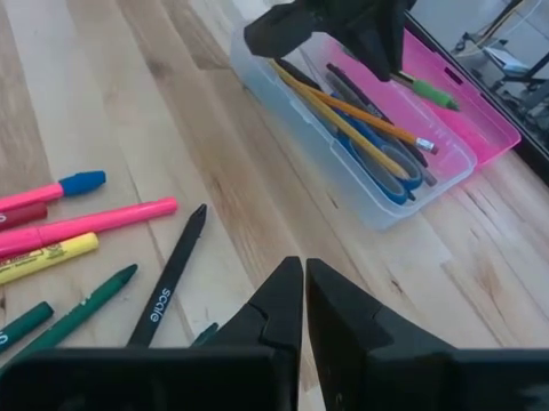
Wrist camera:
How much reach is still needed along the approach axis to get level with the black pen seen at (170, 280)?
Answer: 7.5 cm along the approach axis.
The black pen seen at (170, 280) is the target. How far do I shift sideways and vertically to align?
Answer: Translate 6.3 cm to the left and 5.0 cm down.
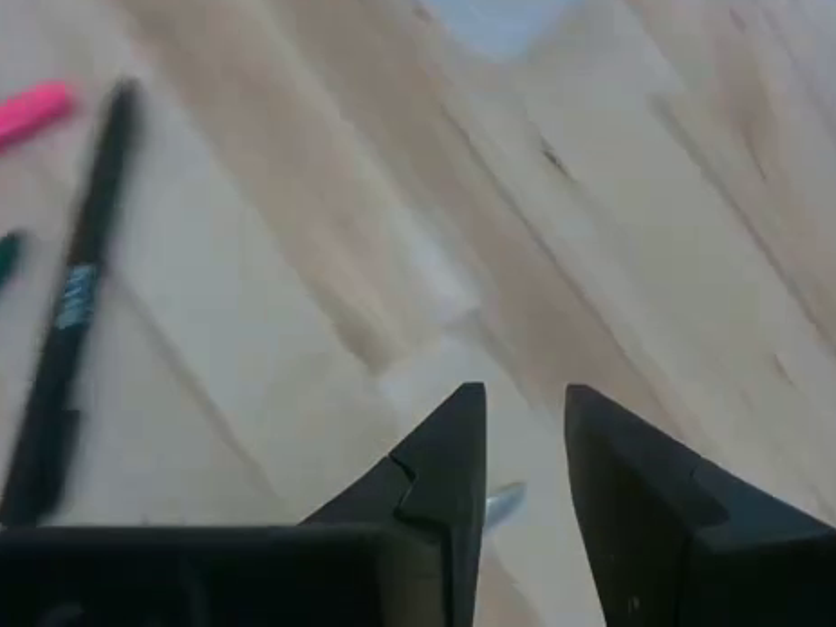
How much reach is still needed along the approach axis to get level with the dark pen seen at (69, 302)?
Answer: 6.0 cm along the approach axis.
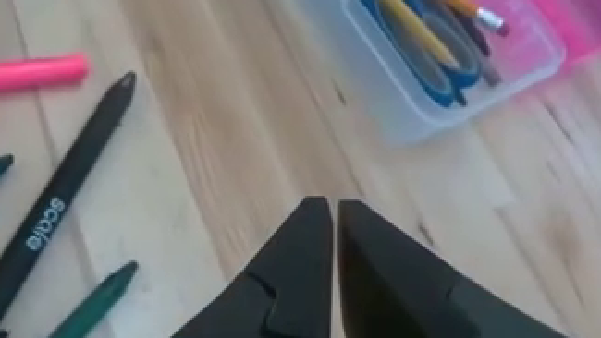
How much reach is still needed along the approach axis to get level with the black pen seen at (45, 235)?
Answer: 6.3 cm along the approach axis.
